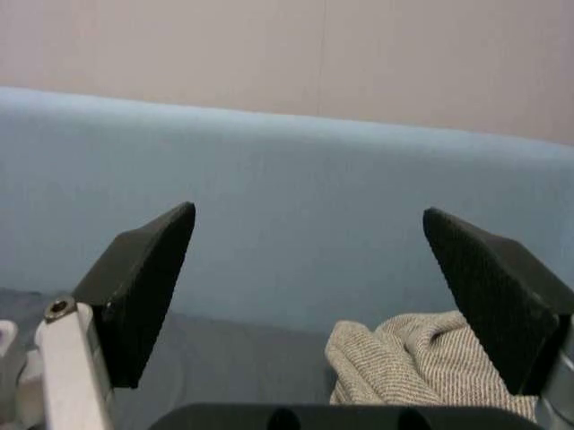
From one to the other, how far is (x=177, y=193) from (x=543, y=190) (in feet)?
2.721

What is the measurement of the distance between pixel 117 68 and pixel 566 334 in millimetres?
918

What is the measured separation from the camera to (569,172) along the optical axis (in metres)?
0.619

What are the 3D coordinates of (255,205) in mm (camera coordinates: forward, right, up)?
(687, -67, 20)

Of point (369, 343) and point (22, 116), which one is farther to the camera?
point (22, 116)

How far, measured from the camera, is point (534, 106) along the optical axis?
72.1 cm

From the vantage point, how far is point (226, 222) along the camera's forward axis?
69.9cm

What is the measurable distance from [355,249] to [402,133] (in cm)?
22.5

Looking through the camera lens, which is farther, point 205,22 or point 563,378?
point 205,22

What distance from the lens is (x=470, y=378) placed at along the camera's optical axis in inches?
13.79

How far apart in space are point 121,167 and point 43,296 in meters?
0.316

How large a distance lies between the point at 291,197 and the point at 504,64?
22.95 inches

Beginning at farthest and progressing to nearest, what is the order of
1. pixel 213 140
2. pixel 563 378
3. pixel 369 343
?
pixel 213 140 → pixel 369 343 → pixel 563 378

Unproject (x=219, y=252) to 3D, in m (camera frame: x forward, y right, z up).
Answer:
(0.714, -0.158, -0.065)

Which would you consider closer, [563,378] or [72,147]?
[563,378]

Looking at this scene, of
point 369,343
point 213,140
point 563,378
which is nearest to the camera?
point 563,378

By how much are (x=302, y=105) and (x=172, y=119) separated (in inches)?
12.85

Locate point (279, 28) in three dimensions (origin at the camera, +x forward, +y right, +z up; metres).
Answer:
(0.727, -0.011, 0.356)

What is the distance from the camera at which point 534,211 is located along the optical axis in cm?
64.0

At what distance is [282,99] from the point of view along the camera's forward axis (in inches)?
30.09

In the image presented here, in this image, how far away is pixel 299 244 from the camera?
694 mm

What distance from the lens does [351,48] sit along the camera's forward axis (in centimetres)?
72.5

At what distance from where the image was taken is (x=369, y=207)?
0.667 m
